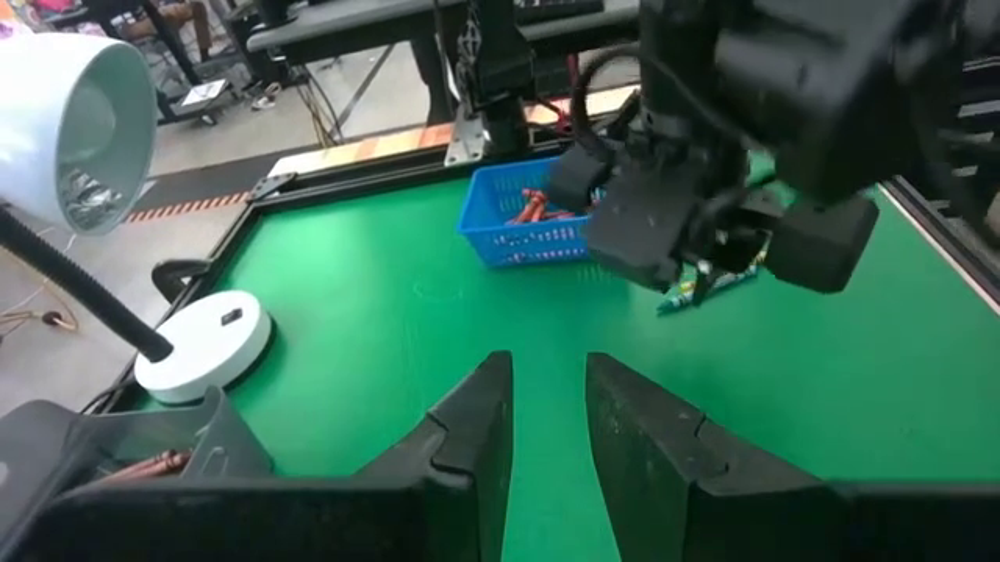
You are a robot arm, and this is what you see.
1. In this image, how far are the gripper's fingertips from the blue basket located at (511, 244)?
Around 37.1 centimetres, I'd say.
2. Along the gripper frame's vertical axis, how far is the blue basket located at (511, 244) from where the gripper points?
It's 7.0 centimetres down in the gripper's frame.
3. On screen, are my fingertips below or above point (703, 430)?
In the image, the fingertips are above point (703, 430).
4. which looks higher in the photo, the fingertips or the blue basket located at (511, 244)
In the photo, the blue basket located at (511, 244) appears higher than the fingertips.
